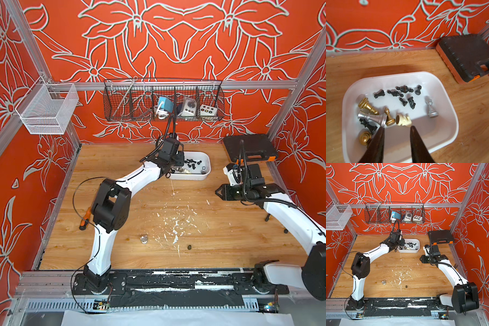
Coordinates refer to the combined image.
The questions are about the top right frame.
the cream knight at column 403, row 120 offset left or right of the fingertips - right 18 mm
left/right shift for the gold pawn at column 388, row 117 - left 20 mm
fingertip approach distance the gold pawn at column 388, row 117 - 98 mm
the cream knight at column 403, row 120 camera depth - 231 mm
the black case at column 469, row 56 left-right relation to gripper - right
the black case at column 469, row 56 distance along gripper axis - 295 mm
